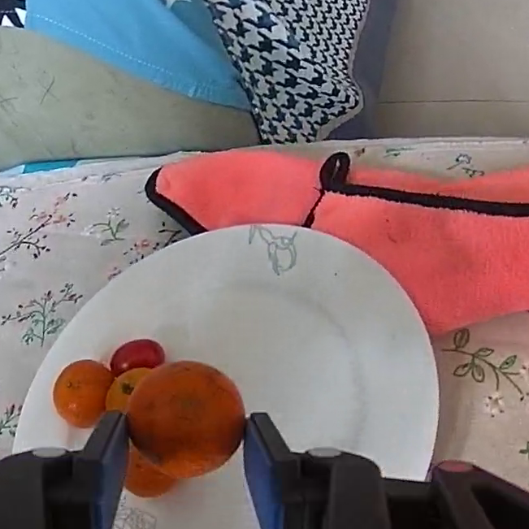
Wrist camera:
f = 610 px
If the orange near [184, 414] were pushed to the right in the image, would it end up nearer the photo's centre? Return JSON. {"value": "yes"}
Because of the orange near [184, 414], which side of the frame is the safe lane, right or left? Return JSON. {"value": "right"}
